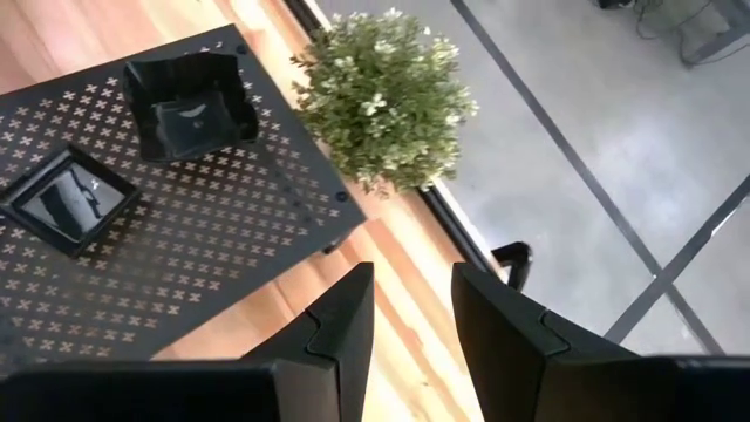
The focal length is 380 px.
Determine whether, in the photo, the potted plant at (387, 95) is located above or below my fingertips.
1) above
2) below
1)
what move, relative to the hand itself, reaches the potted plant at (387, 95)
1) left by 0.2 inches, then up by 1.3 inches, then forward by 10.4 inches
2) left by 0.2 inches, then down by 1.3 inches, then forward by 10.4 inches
1)
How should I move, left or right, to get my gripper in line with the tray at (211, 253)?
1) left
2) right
1)
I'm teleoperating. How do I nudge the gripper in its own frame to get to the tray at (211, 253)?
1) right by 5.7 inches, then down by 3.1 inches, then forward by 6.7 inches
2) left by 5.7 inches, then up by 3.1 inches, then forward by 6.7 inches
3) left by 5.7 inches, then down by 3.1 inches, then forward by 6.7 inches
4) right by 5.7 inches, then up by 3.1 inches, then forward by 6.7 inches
3)
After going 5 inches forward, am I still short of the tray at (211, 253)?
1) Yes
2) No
1)
